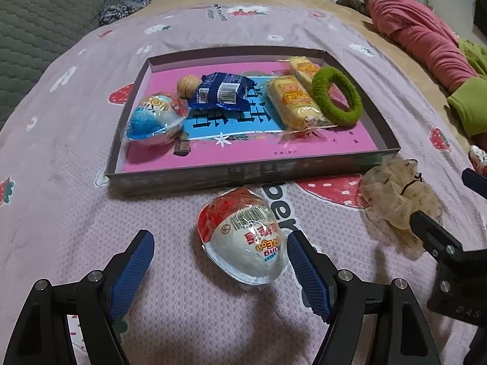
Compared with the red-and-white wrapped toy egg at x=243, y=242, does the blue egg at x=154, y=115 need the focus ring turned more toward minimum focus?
no

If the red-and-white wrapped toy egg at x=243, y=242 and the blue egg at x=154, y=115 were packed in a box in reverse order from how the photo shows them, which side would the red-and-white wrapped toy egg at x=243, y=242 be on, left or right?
left

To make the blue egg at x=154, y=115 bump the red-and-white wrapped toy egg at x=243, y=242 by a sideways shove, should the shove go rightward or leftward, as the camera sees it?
rightward

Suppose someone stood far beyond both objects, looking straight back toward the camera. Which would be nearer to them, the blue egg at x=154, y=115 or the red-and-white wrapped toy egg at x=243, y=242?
the blue egg

